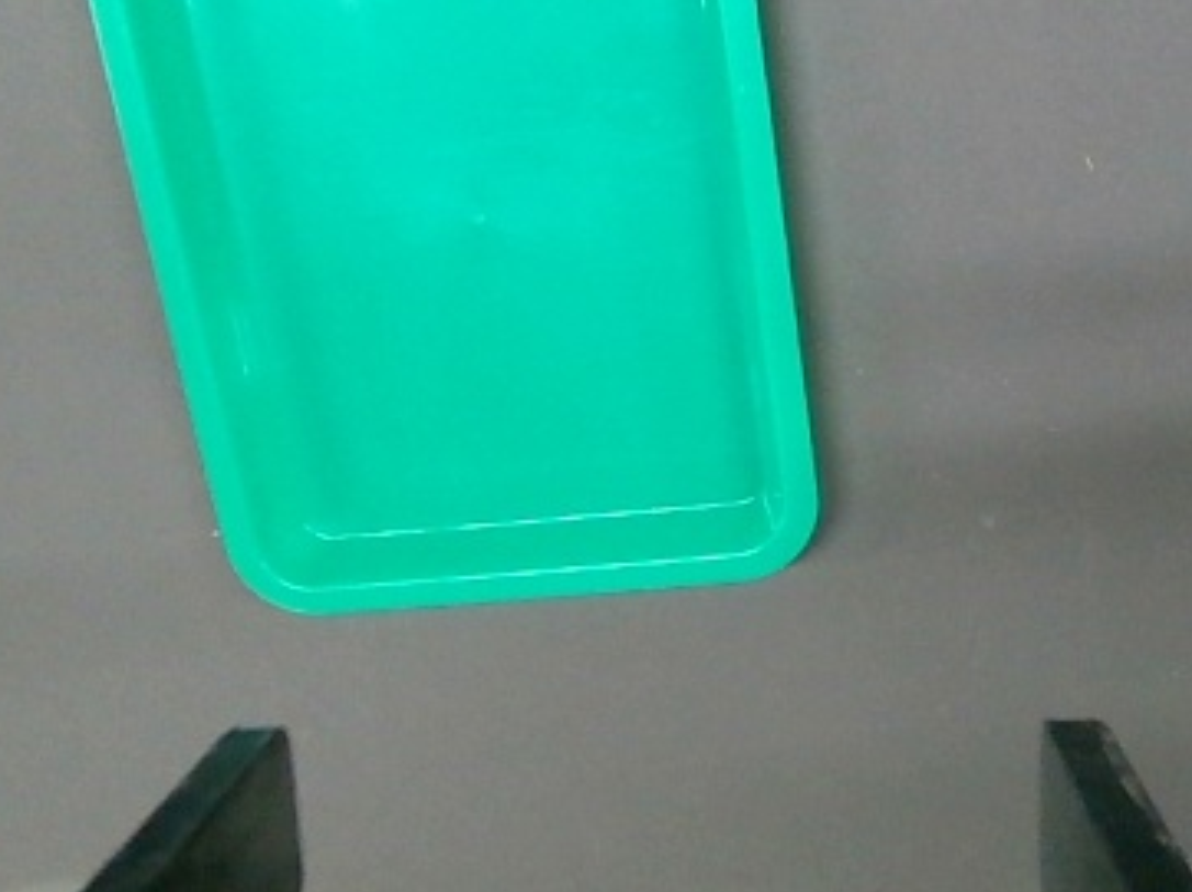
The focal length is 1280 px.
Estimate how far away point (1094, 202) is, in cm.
51.9
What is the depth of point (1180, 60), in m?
0.50
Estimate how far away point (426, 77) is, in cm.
52.8
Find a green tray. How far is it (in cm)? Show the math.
Position in the image: (433, 57)
Endpoints: (153, 243), (773, 155)
Span in the image = sqrt((773 - 153)^2 + (243 - 155)^2) = 626 px
True span ≈ 26.1 cm
Distance = focal length * true span / span in the image = 1280 * 26.1 / 626 = 53.4 cm
